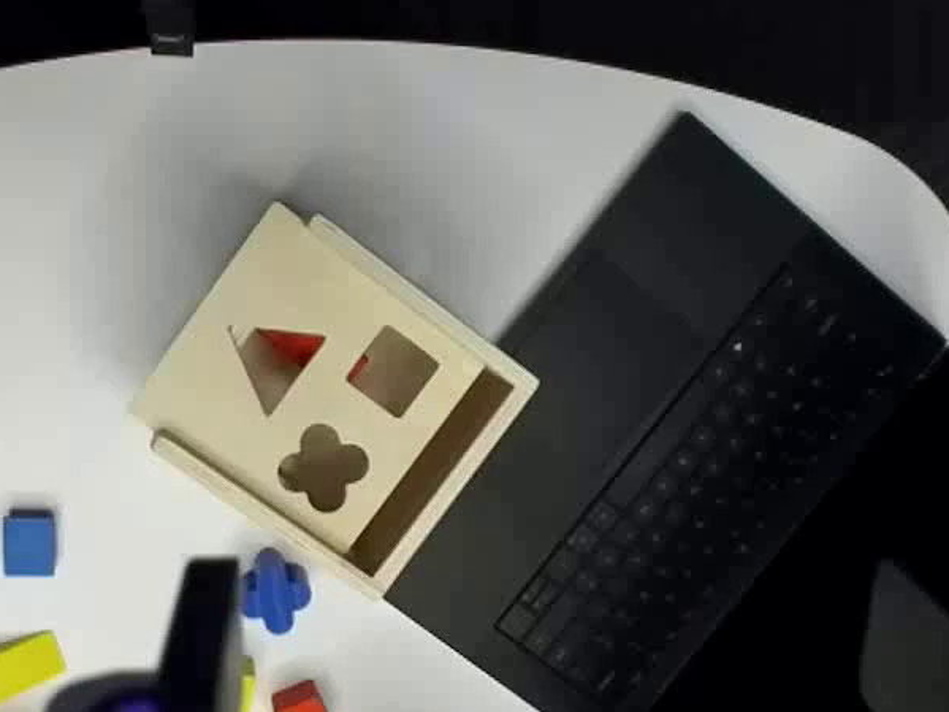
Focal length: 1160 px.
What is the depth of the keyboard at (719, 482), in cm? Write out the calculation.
Real size ≈ 31.6 cm
Endpoints: (561, 676), (879, 286)
Apparent size = √((879 - 561)² + (676 - 286)²) = 503 px
Depth = focal length × real size / apparent size = 1160 × 31.6 / 503 = 72.9 cm
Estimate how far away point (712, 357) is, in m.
0.723
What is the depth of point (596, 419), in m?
0.722
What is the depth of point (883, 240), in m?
0.734
